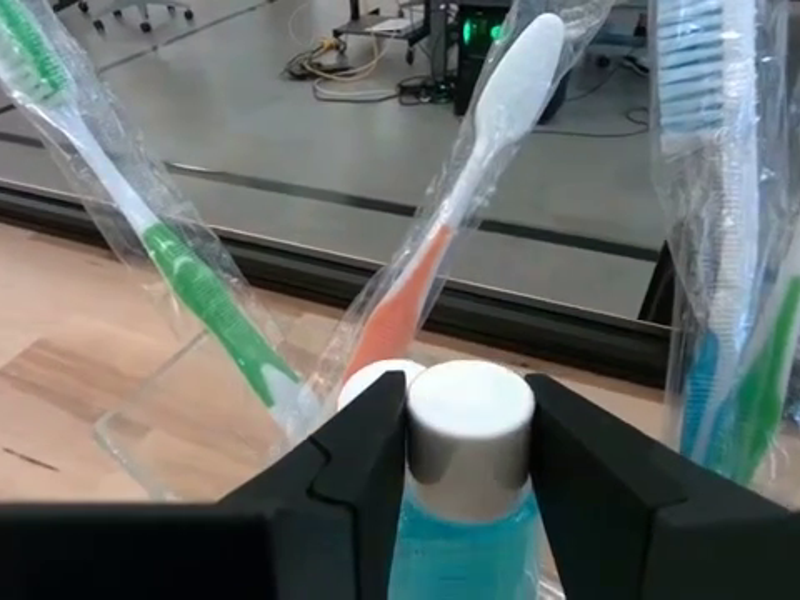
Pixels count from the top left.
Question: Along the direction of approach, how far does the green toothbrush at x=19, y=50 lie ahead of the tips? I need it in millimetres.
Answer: About 40 millimetres.

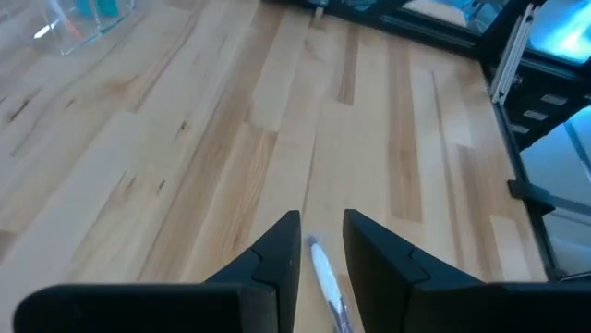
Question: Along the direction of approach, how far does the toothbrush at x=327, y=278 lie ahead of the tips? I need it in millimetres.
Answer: About 117 millimetres.

